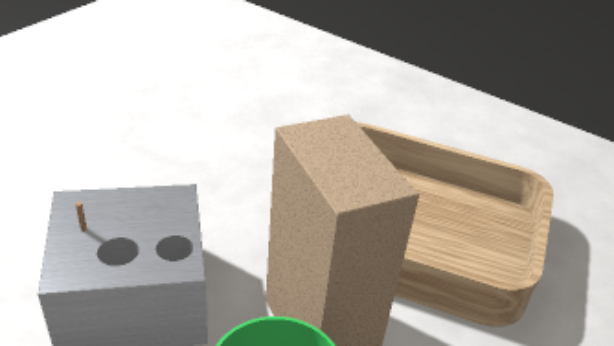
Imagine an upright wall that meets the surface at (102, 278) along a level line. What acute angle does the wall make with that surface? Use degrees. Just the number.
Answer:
89
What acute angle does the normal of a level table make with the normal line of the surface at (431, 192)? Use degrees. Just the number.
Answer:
0
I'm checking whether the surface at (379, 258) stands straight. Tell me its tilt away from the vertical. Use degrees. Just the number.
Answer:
0
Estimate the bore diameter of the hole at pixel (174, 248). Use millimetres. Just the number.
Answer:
25
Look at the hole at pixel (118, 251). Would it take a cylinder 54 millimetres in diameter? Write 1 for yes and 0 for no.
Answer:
0
